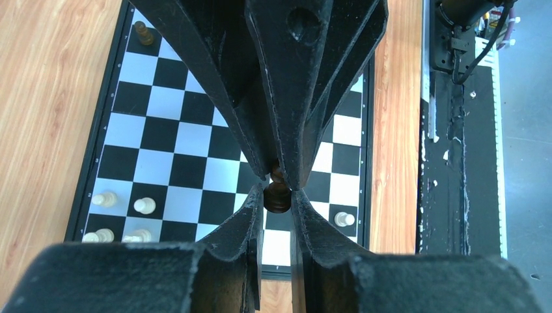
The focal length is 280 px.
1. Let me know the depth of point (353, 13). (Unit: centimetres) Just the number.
7.8
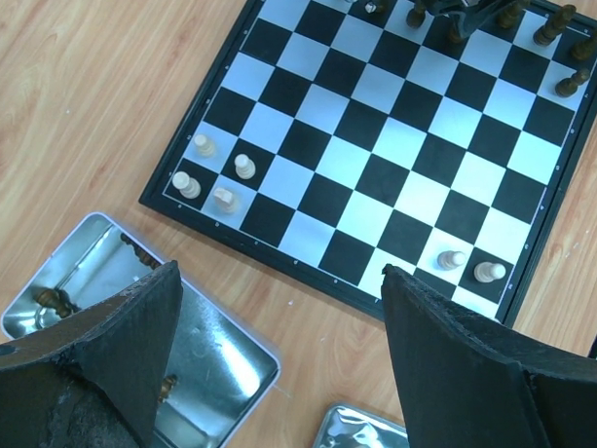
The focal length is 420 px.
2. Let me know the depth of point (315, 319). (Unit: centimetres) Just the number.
35.5
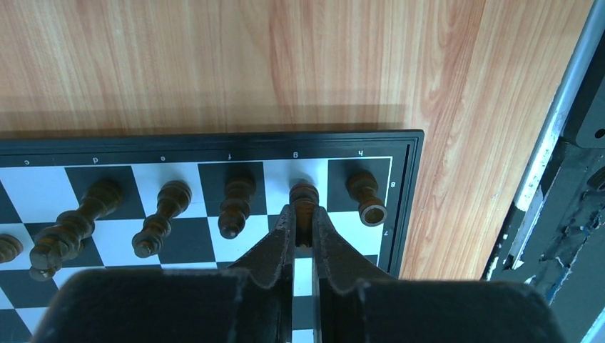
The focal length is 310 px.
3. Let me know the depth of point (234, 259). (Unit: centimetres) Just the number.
20.0
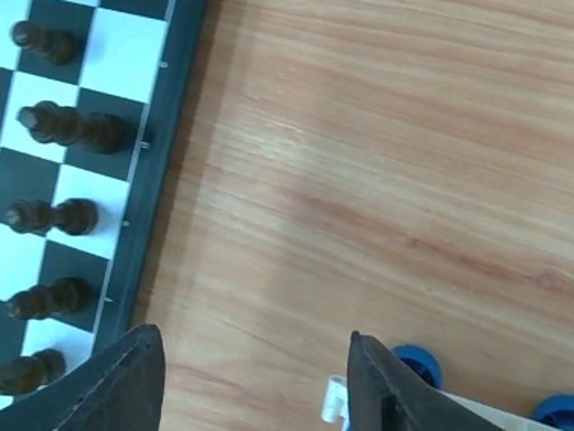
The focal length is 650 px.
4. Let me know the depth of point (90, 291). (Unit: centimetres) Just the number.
29.5
